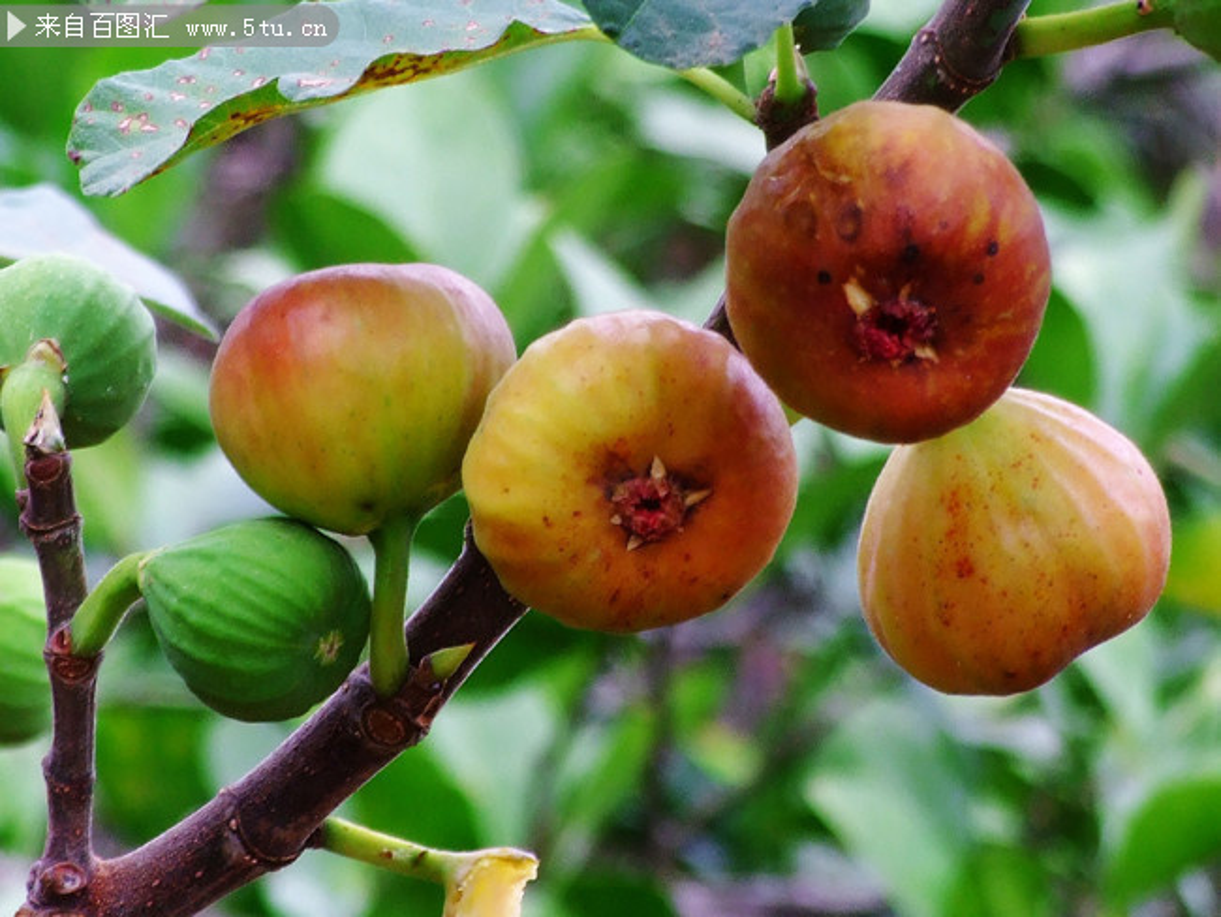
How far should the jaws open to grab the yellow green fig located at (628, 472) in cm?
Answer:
Around 4.7 centimetres
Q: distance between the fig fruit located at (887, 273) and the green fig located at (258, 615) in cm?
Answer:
Around 10.3 centimetres
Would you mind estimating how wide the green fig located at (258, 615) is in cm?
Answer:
Around 3.0 centimetres
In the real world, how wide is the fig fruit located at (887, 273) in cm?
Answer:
Around 4.6 centimetres
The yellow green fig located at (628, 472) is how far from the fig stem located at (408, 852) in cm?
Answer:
Around 7.0 centimetres
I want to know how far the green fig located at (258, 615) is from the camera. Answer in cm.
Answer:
Around 37.7 centimetres
